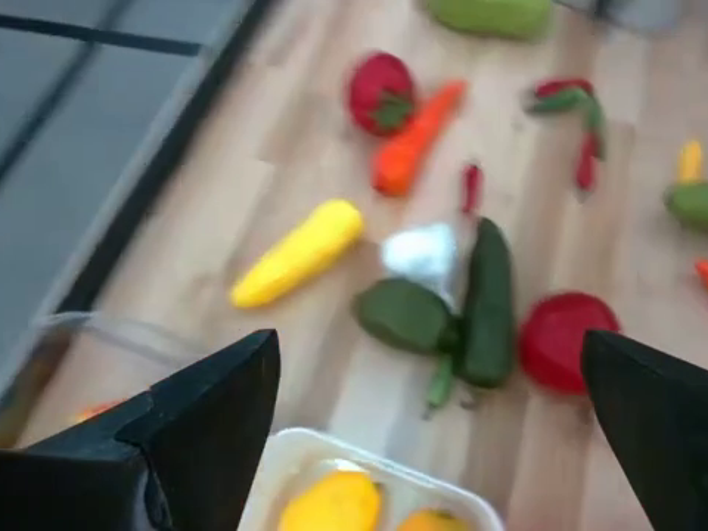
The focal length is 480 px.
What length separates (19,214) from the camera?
1.584m

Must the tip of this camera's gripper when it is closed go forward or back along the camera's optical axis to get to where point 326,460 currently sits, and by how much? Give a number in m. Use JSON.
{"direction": "forward", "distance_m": 0.206}

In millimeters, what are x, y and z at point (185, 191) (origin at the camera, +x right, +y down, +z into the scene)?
(-156, -69, 455)

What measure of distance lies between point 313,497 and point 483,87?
385 millimetres

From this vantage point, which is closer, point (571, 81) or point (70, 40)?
point (571, 81)

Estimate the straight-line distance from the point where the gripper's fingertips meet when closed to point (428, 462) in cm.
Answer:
24.3

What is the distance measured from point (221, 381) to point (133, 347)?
1.157ft

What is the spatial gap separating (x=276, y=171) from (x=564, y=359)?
296 mm

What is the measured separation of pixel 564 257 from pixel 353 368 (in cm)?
18.7

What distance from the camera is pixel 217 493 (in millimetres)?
79

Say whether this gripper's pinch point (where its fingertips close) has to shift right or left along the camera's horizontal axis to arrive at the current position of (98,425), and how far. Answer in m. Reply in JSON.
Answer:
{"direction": "left", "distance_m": 0.052}

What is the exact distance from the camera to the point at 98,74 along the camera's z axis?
71.59 inches

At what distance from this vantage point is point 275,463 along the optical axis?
27.5cm

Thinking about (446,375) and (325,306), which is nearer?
(446,375)

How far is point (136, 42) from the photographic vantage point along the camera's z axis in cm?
187.1

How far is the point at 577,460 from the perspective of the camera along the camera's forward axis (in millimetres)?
305

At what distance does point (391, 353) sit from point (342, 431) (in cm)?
6.6

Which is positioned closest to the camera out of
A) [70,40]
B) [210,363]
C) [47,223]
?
[210,363]

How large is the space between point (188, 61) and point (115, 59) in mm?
296

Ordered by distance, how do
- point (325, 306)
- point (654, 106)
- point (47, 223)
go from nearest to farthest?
point (325, 306), point (654, 106), point (47, 223)

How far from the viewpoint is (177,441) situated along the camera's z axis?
67mm

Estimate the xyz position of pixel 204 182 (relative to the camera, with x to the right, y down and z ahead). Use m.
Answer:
(-0.139, -0.077, 0.456)

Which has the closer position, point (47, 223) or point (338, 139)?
point (338, 139)

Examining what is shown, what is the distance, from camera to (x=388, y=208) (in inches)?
16.25

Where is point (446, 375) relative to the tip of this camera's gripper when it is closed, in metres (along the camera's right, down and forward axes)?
(0.047, 0.057, 0.222)

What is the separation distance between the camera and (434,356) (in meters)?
0.340

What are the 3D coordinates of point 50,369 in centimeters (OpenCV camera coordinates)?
(-24.1, 8.3, 39.5)
